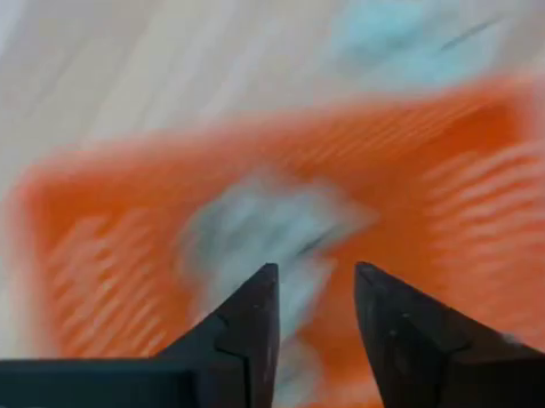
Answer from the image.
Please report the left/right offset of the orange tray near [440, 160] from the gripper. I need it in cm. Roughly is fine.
Right: 6 centimeters.
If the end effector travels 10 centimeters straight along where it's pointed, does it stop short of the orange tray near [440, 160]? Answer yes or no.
No.
